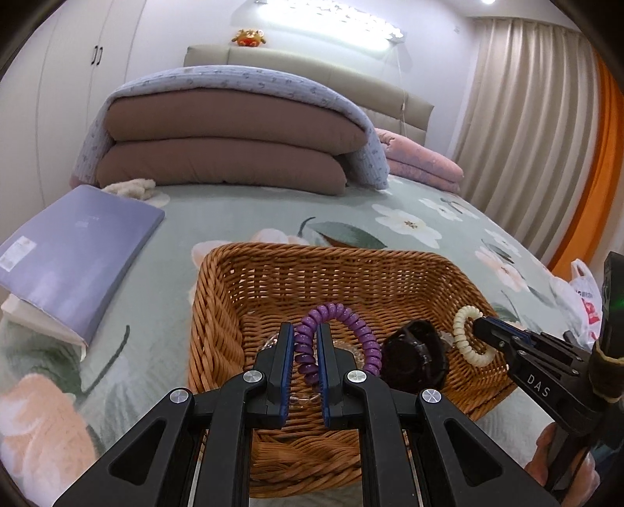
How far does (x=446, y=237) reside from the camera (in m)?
0.55

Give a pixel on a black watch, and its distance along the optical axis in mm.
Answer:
(413, 351), 157 mm

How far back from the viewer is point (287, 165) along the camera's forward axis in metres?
0.51

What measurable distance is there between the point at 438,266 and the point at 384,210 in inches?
13.74

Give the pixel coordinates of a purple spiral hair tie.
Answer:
(351,324)

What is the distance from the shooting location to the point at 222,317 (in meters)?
0.16

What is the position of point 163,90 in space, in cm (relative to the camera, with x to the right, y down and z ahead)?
(-29.1, -35.9, 32.4)

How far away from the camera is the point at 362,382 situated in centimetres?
7.3

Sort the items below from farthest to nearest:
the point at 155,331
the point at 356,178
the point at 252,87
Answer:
the point at 356,178 → the point at 252,87 → the point at 155,331

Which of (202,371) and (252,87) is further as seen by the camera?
(252,87)

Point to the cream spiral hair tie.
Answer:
(461, 337)

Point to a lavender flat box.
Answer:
(74,250)

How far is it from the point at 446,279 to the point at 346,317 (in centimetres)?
20.1

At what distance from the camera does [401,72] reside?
1.37 meters

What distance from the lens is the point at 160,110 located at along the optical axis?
1.124 ft

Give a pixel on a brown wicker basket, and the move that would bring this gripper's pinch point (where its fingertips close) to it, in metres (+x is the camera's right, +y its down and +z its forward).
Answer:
(273, 273), offset (-0.030, -0.029, 0.087)

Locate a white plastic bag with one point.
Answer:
[585,300]

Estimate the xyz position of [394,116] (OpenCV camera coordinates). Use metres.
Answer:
(0.659, -1.137, 1.481)

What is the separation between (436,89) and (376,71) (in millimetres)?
635

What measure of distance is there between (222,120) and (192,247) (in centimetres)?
30.0

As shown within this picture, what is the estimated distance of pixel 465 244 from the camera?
0.56m

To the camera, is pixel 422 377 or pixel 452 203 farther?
pixel 452 203

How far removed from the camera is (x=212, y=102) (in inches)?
14.98
